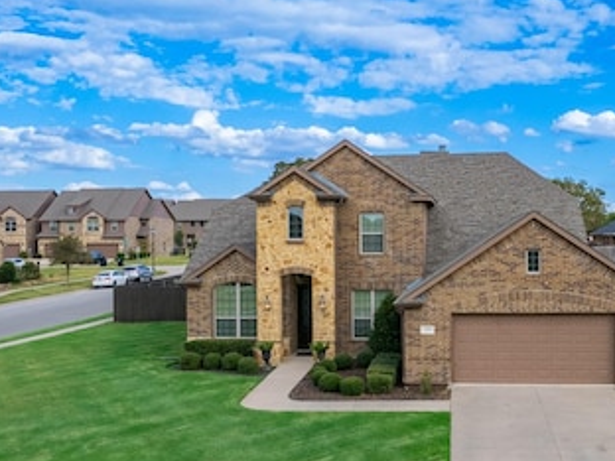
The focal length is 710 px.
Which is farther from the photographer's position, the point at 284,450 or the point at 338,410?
the point at 338,410

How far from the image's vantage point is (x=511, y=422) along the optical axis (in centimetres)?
1563

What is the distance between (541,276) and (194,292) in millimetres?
11638

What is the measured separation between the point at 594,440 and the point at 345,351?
10479 mm

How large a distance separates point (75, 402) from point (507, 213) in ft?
50.3

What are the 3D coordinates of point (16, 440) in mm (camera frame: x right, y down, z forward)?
(-6098, 4467, 16190)

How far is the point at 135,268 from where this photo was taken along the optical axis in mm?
56818

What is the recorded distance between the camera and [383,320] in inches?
854

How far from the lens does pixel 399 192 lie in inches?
928

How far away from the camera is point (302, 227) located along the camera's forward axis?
75.4 ft

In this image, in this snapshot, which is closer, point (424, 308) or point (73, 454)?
point (73, 454)

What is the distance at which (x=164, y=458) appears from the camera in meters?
14.5

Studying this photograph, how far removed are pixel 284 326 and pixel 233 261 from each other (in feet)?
9.01

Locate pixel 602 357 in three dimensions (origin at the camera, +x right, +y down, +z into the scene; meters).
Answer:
(8.03, 3.49, 18.62)

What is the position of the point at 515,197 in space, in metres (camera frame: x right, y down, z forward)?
(7.82, -1.21, 25.99)

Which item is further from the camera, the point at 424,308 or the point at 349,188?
the point at 349,188

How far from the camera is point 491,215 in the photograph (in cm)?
2531

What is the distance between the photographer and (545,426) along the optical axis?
49.9 feet

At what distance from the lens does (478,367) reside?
1926cm

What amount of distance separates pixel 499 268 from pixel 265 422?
7402 mm

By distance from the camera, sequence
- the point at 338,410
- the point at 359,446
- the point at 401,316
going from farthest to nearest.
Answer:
the point at 401,316
the point at 338,410
the point at 359,446

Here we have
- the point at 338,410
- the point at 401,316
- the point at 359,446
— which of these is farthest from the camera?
the point at 401,316

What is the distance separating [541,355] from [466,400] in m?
2.95
